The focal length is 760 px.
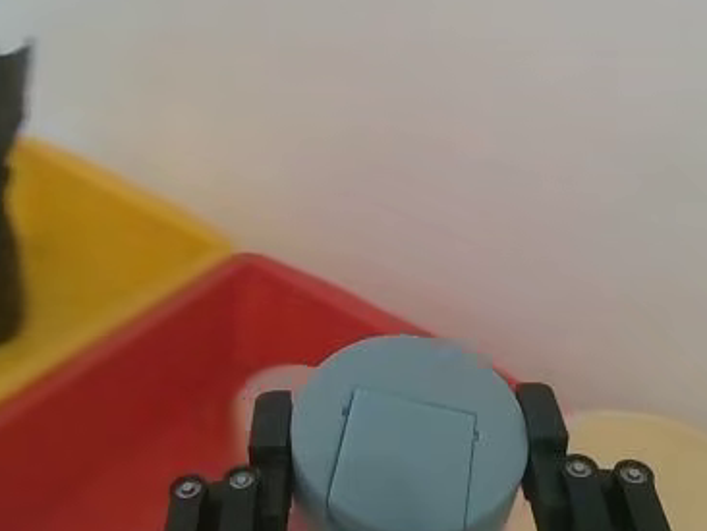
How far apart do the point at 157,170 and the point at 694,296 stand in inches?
12.37

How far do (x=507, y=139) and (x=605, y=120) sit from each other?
0.046m

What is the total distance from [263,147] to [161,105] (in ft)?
0.251

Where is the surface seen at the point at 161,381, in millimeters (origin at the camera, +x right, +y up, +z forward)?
(-86, -52, 343)

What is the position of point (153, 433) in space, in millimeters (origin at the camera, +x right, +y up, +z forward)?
(-90, -76, 346)

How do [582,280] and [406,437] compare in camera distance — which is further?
[582,280]

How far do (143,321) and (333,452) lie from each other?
201mm

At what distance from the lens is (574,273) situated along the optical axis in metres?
0.355

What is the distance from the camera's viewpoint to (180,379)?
13.93 inches

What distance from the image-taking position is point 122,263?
430 mm

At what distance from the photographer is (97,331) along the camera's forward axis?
12.71 inches

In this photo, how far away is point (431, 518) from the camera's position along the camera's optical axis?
14.3 cm

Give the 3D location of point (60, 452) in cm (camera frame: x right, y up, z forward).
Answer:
(-11.6, -7.4, 30.6)

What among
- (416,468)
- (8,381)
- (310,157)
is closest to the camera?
(416,468)

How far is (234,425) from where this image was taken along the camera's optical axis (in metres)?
0.361

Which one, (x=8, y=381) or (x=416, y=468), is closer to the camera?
(x=416, y=468)

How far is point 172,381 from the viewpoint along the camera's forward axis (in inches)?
13.74

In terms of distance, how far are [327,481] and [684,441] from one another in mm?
199

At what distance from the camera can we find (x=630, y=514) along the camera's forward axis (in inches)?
5.50

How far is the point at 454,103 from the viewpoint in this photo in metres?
0.352

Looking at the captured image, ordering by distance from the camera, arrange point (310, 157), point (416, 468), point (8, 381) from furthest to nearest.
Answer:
point (310, 157) > point (8, 381) > point (416, 468)

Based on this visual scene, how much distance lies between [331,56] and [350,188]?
0.069m
